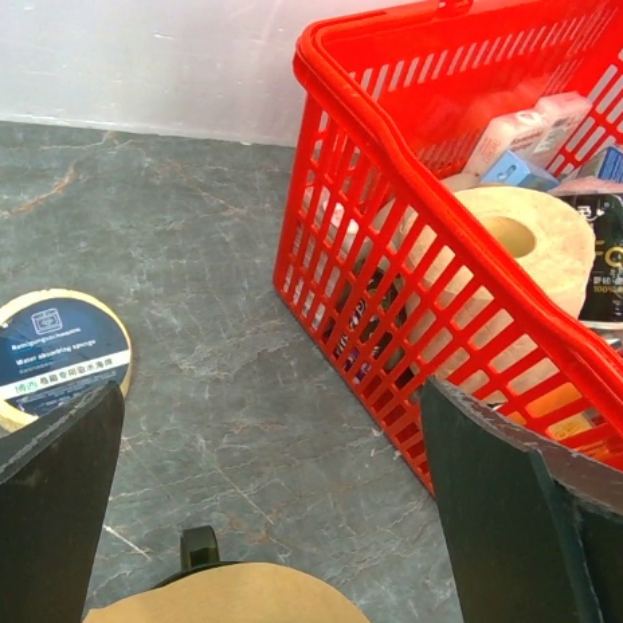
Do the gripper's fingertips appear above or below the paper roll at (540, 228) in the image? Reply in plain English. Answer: In the image, the gripper's fingertips are below the paper roll at (540, 228).
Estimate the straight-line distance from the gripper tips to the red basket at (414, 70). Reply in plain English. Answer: The red basket at (414, 70) lies roughly 34.5 centimeters from the fingertips.
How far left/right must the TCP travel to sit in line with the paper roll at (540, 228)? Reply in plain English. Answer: Relative to the jaws, the side-to-side position of the paper roll at (540, 228) is 16.7 centimeters right.
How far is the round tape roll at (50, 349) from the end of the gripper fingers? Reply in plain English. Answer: The distance from the fingertips to the round tape roll at (50, 349) is 30.0 centimeters.
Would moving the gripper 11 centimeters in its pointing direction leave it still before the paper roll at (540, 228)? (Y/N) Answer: Y
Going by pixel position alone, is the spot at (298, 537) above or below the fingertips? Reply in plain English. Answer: The spot at (298, 537) appears below the fingertips in the photo.
